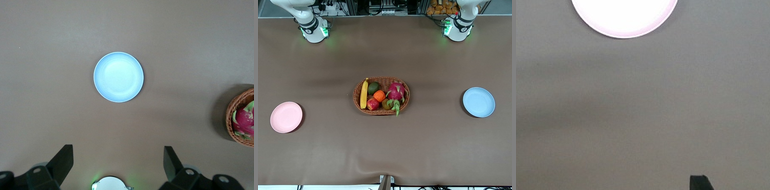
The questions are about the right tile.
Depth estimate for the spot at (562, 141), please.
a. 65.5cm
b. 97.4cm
a
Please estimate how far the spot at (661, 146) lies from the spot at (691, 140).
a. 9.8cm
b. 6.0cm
b
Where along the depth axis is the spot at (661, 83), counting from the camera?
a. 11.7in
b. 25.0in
b
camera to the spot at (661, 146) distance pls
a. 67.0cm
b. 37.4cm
a
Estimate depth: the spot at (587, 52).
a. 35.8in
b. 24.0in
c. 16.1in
b
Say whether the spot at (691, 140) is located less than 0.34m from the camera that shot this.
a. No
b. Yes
a
